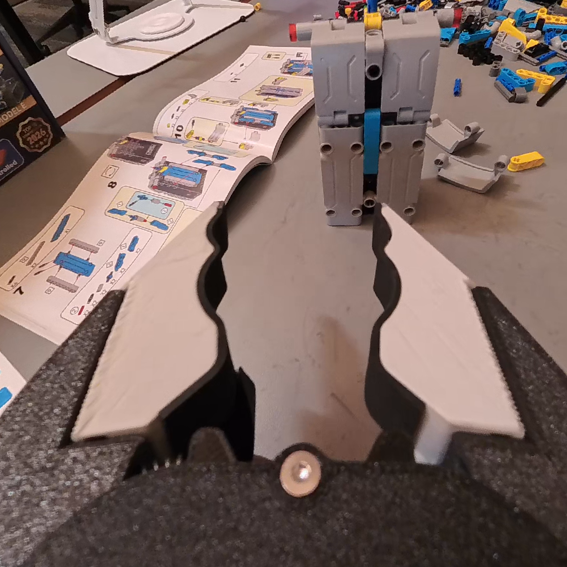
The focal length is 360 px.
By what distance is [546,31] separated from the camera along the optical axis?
0.323m

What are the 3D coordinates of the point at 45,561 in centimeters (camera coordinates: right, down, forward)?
(-2.8, 3.2, 5.0)

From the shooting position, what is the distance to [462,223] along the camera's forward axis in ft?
0.715

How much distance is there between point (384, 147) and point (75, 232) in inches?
8.62

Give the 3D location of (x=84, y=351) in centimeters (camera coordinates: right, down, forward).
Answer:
(-4.0, 1.3, 7.9)

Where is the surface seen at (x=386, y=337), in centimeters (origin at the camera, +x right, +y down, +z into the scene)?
(2.3, 1.1, 7.9)

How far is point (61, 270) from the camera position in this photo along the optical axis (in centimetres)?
24.8

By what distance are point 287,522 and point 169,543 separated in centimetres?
1.5

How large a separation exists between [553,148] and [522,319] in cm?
15.0

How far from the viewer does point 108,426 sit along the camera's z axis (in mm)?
67

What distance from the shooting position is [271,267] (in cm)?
22.5

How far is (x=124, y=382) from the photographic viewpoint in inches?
2.87

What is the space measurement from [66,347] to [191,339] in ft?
0.082

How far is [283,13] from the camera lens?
447 millimetres

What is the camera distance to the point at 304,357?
0.628ft

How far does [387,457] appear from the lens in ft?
0.198
